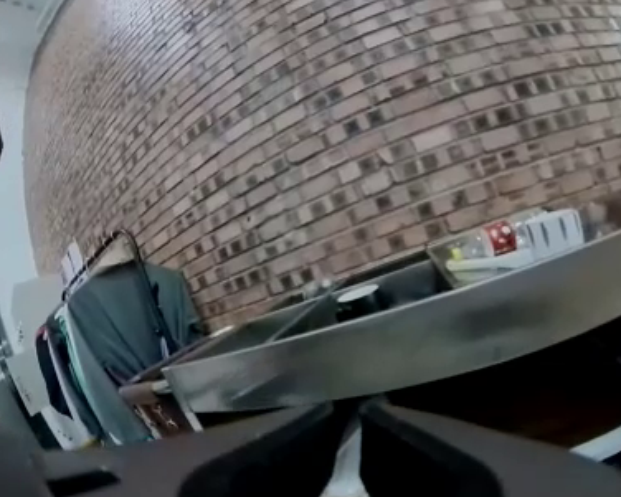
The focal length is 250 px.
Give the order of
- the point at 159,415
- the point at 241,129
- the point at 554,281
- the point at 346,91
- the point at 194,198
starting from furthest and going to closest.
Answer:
the point at 194,198 → the point at 241,129 → the point at 346,91 → the point at 159,415 → the point at 554,281

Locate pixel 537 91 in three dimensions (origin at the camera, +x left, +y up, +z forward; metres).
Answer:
(-0.611, 0.473, 0.476)

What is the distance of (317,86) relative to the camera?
71.1cm

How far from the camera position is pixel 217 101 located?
0.854 m

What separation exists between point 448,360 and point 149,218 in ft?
4.045

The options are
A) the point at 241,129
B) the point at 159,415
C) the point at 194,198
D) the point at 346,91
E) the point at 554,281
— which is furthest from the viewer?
the point at 194,198

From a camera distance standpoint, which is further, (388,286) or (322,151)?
(322,151)

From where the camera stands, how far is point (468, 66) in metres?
0.544

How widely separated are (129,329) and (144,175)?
0.672 metres

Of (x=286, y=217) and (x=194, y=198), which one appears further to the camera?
(x=194, y=198)

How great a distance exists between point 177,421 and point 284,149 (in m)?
0.751

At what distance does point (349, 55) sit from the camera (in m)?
0.664

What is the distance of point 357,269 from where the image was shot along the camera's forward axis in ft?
2.381

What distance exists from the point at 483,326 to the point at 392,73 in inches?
29.04

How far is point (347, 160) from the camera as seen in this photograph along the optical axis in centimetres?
70.3

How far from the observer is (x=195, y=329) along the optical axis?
942 millimetres

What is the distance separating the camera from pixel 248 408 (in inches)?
10.92

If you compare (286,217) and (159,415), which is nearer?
(159,415)

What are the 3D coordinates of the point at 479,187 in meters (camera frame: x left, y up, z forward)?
(-0.448, 0.177, 0.575)

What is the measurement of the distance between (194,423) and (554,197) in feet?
3.173

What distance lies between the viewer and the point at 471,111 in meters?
0.560

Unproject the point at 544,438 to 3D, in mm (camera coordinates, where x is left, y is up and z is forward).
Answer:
(-338, -278, 206)

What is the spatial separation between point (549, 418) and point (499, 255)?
13.44 inches
